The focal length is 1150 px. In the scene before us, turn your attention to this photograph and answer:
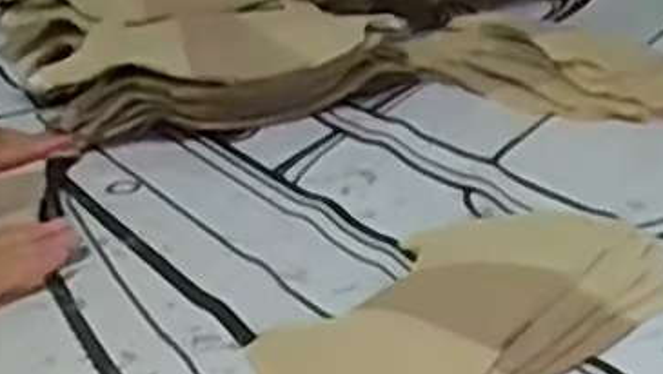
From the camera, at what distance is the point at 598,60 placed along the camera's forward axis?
1135mm

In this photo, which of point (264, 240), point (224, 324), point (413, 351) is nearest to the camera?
point (413, 351)

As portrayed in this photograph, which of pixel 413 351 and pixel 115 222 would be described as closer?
pixel 413 351

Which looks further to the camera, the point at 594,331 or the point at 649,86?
the point at 649,86

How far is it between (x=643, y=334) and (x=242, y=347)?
24.6cm

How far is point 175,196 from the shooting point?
3.246 feet

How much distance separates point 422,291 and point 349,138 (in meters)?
0.36

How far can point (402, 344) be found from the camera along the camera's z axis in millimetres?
643

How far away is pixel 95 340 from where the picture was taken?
2.396ft

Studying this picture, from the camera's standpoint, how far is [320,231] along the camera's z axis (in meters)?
0.88

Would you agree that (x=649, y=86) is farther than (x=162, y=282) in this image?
Yes

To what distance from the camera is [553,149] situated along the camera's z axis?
101.4 centimetres

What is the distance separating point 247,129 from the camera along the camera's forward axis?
1.11 m

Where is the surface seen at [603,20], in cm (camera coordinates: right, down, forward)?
(38.4, -23.4, 161.0)

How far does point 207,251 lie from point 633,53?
0.52 meters

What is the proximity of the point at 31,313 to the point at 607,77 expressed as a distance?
2.016ft

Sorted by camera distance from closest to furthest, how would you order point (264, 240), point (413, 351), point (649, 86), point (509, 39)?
point (413, 351) → point (264, 240) → point (649, 86) → point (509, 39)

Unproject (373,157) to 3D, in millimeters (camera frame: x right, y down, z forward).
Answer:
(37, -27, 1018)

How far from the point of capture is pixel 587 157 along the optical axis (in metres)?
0.98

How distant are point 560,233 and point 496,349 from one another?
0.616 feet

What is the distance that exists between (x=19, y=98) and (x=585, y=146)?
2.149ft

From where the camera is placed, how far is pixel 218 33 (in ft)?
3.93

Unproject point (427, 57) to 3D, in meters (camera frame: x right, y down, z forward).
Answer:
(0.109, -0.147, 1.298)
